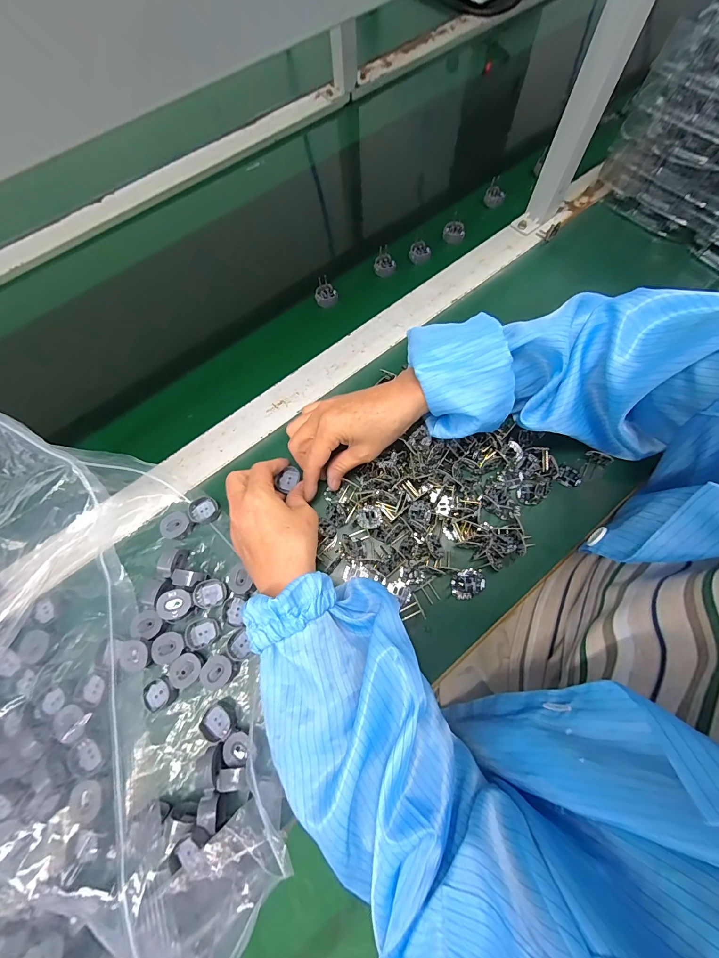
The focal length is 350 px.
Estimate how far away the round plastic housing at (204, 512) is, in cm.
36.4
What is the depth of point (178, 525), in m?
0.352
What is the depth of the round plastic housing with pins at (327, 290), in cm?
45.9
